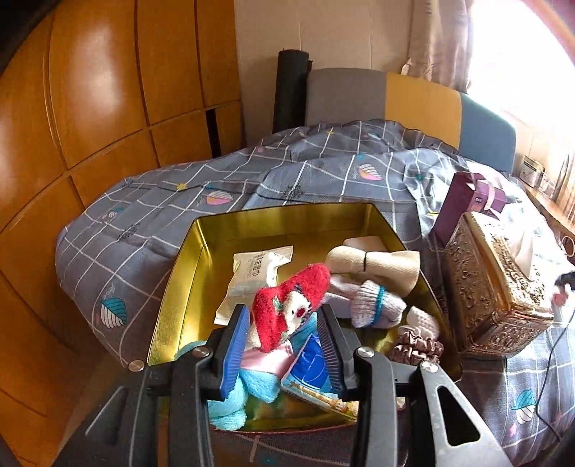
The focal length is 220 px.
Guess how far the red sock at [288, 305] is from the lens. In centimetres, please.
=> It's about 17 centimetres away.
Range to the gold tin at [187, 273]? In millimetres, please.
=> Maybe 276 millimetres.
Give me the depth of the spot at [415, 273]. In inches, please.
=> That's 8 inches.
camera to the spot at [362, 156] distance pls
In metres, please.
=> Roughly 0.50 metres from the viewpoint.
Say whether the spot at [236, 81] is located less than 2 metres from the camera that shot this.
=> Yes
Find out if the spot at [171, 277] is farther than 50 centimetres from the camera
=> No
